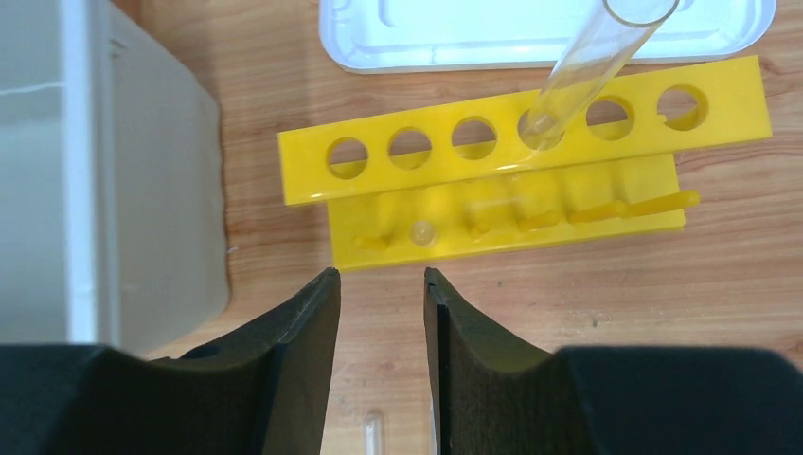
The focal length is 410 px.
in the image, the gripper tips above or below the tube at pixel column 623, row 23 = Below.
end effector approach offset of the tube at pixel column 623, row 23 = 1.1 inches.
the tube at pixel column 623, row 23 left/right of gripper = Right.
